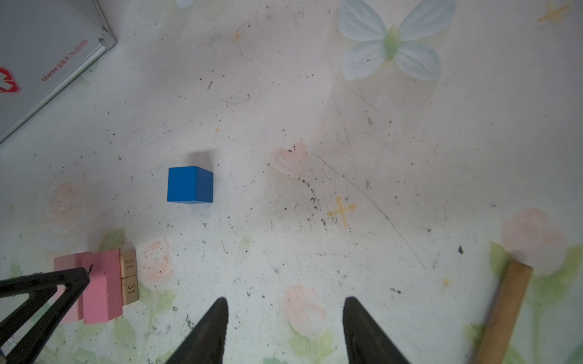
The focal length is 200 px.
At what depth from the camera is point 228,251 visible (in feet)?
0.663

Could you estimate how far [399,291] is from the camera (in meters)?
0.170

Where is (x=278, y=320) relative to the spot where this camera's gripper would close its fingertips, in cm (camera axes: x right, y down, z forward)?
(-0.5, 5.8, 9.2)

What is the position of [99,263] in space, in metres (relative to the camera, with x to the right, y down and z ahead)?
(-0.178, 0.062, 0.194)

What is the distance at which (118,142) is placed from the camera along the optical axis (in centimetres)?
24.3

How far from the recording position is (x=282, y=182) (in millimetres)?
199

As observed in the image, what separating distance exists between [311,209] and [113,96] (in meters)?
0.275

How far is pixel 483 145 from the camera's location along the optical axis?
169 mm

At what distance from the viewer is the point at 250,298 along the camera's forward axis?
0.193m

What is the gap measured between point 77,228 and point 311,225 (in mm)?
275

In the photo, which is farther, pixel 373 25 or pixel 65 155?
pixel 65 155

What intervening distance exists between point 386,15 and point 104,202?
35.4 centimetres

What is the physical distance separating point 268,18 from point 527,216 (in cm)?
28.9

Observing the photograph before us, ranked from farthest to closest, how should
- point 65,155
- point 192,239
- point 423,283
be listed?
point 65,155
point 192,239
point 423,283

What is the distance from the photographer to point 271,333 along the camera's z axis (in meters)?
0.186

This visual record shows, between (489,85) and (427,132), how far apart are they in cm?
6.0

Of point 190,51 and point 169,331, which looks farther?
point 190,51

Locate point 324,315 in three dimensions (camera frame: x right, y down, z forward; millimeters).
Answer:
(34, 100, 179)

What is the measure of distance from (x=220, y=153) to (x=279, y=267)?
0.125 meters

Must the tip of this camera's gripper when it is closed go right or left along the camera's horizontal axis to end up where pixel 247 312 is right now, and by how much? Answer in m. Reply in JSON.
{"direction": "left", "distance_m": 0.035}

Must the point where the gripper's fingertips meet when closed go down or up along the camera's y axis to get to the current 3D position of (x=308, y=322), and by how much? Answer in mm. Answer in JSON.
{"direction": "down", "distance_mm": 57}

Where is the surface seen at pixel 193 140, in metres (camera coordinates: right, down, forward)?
(-0.101, -0.053, 0.223)

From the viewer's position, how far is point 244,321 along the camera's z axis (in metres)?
0.192

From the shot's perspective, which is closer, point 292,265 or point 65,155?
point 292,265

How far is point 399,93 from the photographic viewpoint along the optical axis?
18.6 cm

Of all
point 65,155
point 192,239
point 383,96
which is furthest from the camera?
point 65,155

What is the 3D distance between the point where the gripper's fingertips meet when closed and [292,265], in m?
0.095
